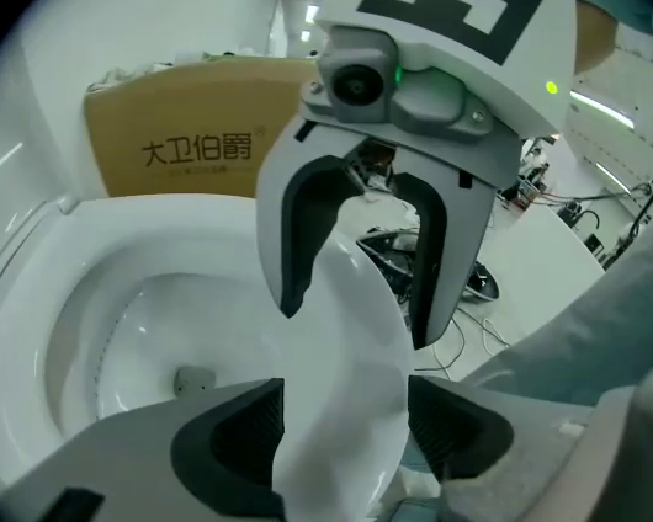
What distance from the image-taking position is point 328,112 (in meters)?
0.08

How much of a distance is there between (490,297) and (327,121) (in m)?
1.09

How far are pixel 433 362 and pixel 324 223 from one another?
695 millimetres

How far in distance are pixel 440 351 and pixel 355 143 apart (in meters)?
0.77

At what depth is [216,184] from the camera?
53.1 cm

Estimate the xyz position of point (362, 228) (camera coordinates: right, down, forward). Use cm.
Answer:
(19.9, -18.5, 102.2)

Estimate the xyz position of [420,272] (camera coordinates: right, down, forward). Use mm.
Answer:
(52, 6, 94)

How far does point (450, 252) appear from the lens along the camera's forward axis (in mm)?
83

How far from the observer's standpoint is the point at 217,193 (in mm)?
555

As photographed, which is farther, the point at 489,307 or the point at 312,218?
the point at 489,307

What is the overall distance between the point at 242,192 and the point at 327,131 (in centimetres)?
57.0

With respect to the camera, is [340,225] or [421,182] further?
[340,225]

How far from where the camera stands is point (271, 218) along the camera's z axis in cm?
10.9

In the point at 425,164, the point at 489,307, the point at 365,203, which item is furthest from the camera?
the point at 365,203

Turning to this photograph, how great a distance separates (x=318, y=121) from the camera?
87mm

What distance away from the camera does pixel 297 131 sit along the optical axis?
9.7cm

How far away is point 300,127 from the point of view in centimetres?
9.6
